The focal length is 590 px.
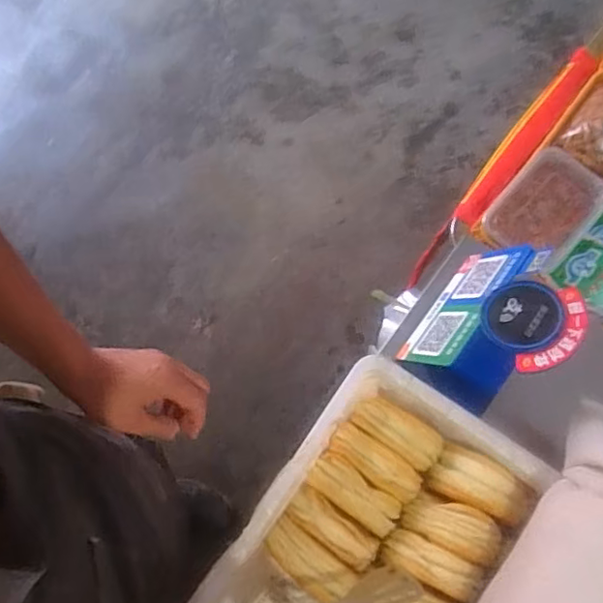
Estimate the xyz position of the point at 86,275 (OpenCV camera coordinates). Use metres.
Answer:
(-0.589, -0.072, 1.616)

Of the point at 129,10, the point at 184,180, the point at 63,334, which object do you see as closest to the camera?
the point at 63,334

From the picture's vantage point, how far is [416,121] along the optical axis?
1.72m

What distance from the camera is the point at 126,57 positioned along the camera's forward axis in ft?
5.96

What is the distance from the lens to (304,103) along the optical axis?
1.71 metres

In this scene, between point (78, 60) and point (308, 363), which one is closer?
point (308, 363)

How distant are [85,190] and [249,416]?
2.618ft

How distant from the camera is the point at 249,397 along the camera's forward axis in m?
1.50

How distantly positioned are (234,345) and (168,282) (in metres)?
0.26

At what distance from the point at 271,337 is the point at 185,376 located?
0.94 meters

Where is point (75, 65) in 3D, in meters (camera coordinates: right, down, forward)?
(-0.707, -0.738, 1.837)

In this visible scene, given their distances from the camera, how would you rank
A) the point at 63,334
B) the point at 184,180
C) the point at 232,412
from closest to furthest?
the point at 63,334
the point at 232,412
the point at 184,180

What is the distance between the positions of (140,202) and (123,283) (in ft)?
0.78

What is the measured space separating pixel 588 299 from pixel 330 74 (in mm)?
1213

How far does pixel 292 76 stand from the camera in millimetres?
1753

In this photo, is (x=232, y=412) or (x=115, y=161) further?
(x=115, y=161)

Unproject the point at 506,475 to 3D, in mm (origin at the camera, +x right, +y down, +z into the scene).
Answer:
(197, 167, 567)

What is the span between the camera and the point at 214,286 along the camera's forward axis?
1.60 meters

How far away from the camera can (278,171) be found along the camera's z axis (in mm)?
1684

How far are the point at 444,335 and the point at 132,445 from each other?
39.4cm

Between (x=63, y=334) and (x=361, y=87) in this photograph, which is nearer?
(x=63, y=334)

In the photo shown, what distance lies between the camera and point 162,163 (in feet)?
5.53

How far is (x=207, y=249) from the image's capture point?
64.14 inches
